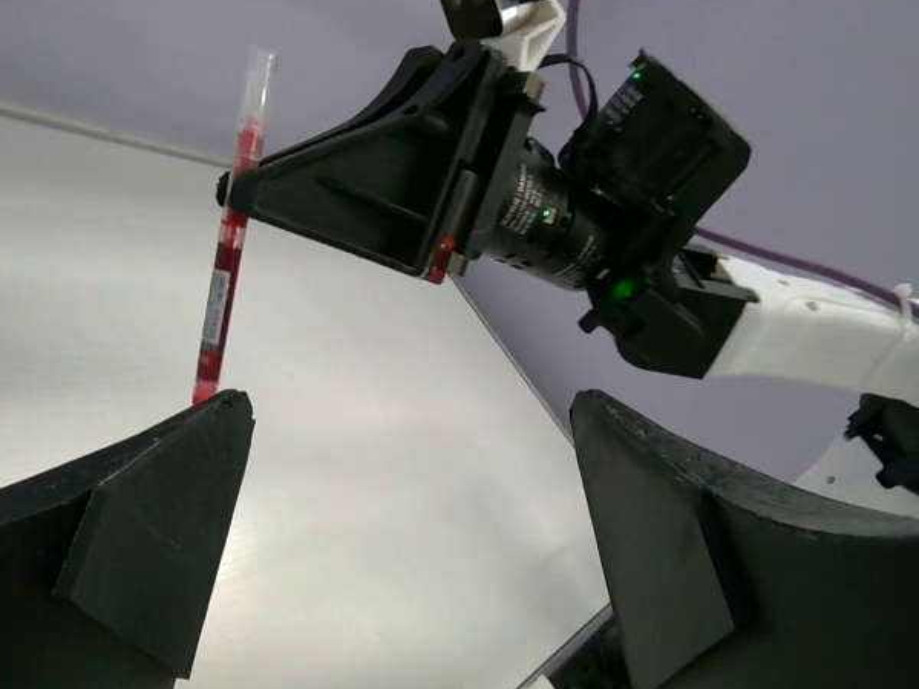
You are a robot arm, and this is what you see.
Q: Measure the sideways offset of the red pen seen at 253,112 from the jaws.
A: 61 millimetres to the left
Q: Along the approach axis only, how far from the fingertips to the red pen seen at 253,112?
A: Approx. 124 millimetres
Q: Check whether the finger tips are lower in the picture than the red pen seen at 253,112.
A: Yes
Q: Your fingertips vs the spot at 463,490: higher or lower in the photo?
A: Higher
